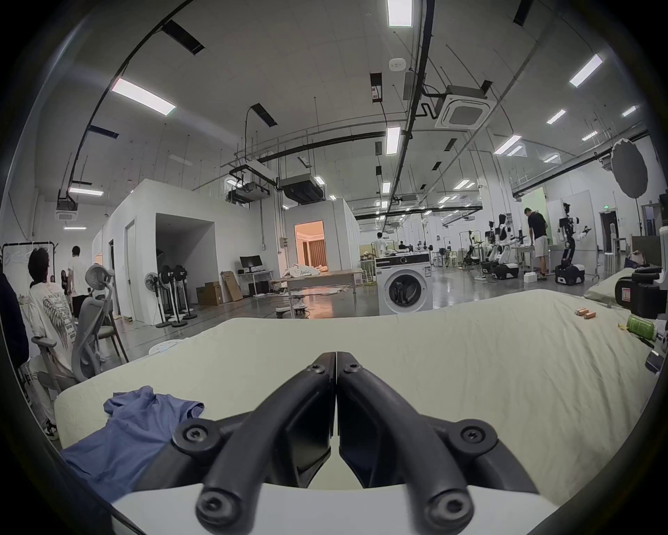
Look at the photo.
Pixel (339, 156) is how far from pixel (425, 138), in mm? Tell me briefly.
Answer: The straight-line distance between pixel (425, 138) and pixel (339, 156) is 3580 millimeters.
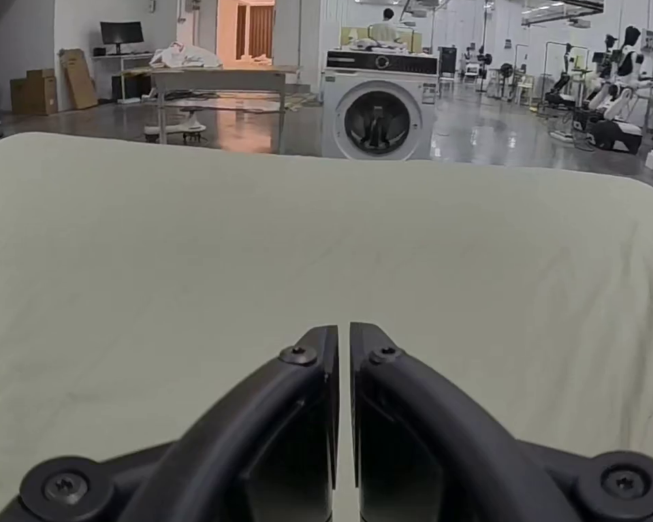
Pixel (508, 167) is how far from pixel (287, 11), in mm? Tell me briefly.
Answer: The straight-line distance between pixel (287, 11) and pixel (508, 167) is 6327 millimeters.
